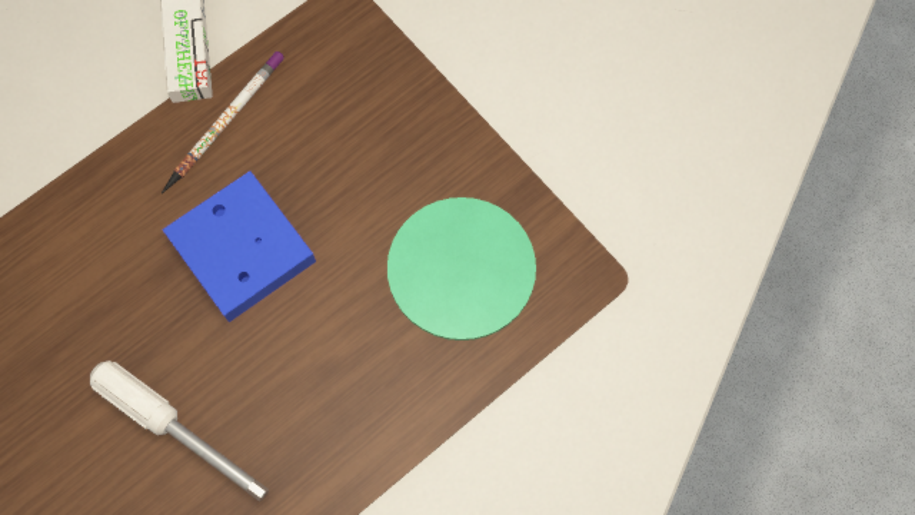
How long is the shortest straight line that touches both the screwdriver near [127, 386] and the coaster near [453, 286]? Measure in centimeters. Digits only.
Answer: 13.1
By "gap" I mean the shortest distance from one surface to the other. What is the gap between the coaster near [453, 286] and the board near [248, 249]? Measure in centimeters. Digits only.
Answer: 4.5
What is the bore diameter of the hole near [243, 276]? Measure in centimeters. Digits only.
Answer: 0.7
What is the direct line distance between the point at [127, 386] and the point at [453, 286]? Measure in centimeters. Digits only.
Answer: 20.3
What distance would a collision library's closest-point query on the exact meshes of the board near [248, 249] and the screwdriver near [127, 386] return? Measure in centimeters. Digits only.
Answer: 5.9
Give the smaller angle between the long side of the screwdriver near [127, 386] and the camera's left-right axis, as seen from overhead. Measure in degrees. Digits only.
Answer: 35
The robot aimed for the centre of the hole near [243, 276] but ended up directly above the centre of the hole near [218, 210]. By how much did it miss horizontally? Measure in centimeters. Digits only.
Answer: 4.7
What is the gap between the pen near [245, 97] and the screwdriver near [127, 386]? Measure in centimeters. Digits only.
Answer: 11.2
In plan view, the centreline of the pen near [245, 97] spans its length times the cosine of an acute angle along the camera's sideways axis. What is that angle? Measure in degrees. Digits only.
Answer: 55
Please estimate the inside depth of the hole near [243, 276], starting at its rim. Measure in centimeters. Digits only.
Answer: 1.0
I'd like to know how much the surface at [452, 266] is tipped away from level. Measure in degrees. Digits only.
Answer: 0
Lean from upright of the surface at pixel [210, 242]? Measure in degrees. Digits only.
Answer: 90
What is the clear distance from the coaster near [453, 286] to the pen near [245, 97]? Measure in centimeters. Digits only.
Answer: 13.5
